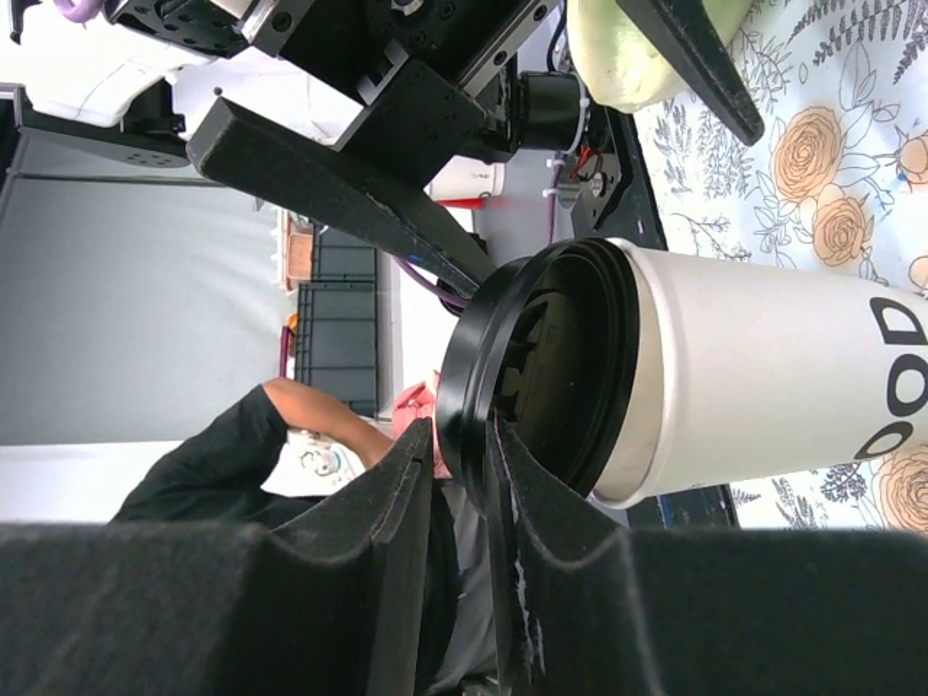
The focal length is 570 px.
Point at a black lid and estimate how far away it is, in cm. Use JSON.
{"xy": [543, 348], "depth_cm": 15.8}
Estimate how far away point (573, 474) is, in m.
0.16
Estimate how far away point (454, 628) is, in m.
1.02
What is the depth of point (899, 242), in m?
0.20
